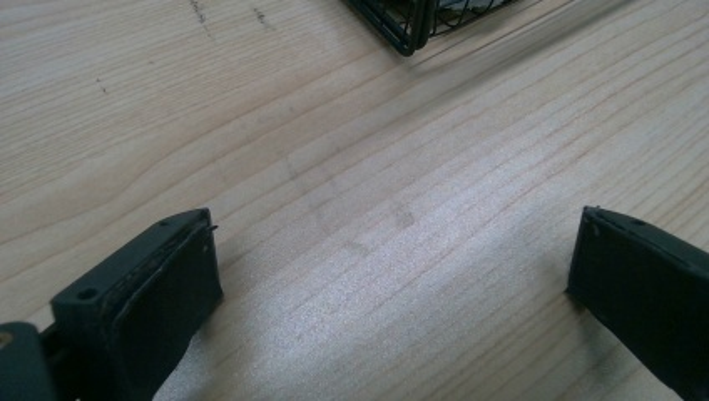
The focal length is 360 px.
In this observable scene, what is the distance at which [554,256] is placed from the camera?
102mm

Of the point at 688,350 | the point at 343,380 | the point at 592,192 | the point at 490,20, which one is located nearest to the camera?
the point at 688,350

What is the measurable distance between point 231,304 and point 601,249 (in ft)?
0.292

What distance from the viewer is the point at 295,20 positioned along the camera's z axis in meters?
0.145

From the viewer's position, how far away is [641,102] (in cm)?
12.6

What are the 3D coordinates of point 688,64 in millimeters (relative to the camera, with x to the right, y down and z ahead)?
(123, -51, 134)

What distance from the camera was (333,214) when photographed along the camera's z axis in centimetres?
10.8

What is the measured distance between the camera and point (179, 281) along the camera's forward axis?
7.0cm

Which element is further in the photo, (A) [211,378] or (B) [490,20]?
(B) [490,20]

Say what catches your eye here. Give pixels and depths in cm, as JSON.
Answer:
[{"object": "basket", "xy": [405, 34], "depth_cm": 12.2}]

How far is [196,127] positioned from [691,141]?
0.539 ft

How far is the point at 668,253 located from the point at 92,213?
0.464 ft

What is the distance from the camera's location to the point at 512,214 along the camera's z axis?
108 mm

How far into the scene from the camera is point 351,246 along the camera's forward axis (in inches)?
4.07

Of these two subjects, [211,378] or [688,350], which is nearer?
[688,350]

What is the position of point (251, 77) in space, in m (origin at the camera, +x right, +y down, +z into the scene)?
(-0.037, -0.045, 0.132)

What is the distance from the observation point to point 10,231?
106 millimetres

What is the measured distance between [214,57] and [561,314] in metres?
0.142
